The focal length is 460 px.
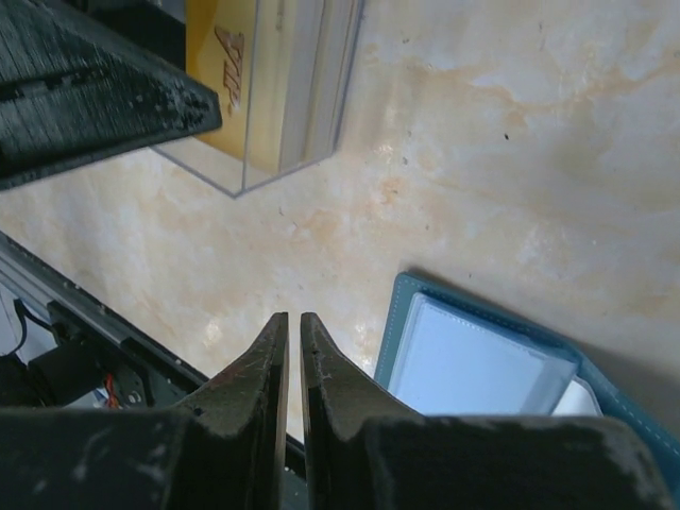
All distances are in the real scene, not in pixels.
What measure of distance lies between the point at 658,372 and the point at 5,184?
0.227 metres

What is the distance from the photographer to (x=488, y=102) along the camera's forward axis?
0.172m

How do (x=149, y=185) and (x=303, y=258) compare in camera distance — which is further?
(x=149, y=185)

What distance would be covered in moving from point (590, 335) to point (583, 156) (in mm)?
69

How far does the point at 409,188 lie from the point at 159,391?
361 millimetres

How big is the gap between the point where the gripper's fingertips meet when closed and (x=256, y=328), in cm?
17.2

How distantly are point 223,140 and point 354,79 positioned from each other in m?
0.062

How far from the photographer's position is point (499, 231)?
0.617 feet

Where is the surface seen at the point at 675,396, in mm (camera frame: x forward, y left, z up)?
(174, -121, -52)

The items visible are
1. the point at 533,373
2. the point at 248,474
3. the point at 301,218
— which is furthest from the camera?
the point at 301,218

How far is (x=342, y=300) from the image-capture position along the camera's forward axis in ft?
0.830

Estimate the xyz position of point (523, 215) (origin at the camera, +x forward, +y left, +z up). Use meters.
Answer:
(0.180, -0.069, 0.015)

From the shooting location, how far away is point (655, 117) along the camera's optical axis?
14.6 cm

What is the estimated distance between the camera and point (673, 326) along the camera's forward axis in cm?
16.5

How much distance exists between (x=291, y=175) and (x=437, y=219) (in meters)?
0.082

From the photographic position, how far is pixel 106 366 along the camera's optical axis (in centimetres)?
48.1

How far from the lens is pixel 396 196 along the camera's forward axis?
0.686ft

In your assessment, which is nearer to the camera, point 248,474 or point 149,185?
point 248,474

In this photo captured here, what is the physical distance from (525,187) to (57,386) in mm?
479

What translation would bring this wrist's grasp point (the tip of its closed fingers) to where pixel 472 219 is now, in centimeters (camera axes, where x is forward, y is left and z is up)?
(4.5, -6.9, 3.6)

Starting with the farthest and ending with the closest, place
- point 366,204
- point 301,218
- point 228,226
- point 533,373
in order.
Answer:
point 228,226 → point 301,218 → point 366,204 → point 533,373

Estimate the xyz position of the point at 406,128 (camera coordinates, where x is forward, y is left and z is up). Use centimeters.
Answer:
(19.4, -2.7, 5.3)

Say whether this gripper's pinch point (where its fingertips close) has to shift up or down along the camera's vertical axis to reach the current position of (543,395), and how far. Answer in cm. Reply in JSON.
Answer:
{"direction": "down", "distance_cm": 3.5}

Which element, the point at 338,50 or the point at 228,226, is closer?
the point at 338,50

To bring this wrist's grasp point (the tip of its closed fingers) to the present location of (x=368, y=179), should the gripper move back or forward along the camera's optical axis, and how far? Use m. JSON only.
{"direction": "forward", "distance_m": 0.066}

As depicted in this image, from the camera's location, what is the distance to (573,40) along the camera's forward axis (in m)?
0.150

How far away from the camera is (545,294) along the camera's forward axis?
18.7cm
